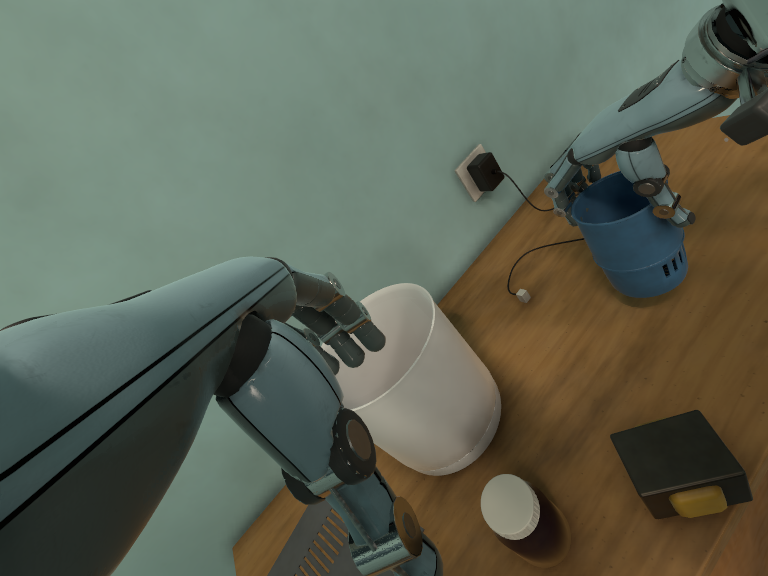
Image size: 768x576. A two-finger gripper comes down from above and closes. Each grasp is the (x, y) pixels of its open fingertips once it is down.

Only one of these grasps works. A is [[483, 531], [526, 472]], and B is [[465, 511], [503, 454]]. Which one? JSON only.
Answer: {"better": "A", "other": "misses"}

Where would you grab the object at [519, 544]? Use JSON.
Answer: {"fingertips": [[497, 554], [544, 479]]}

